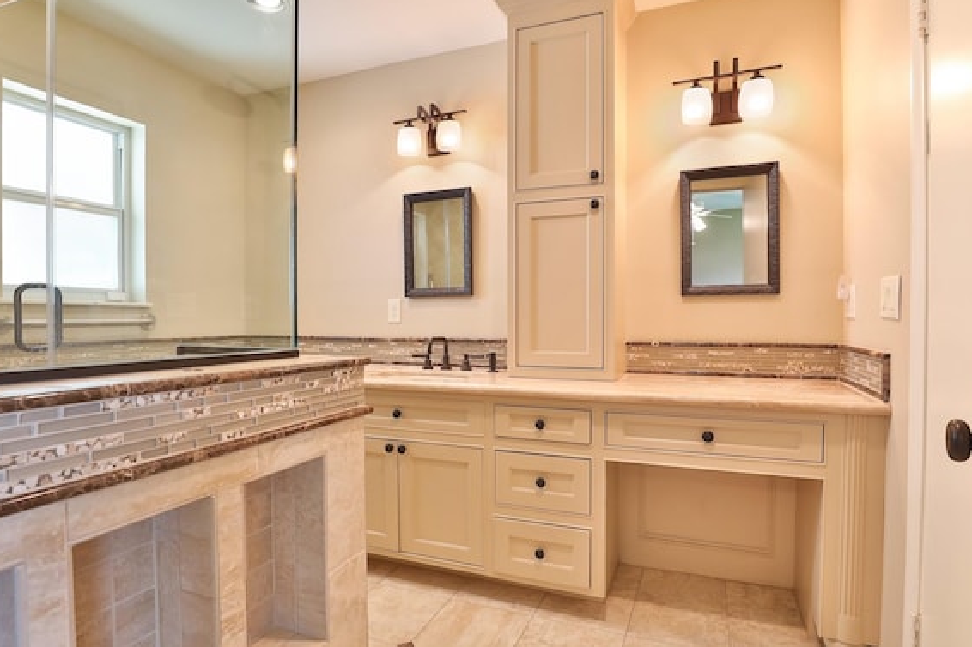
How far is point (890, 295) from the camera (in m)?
1.491
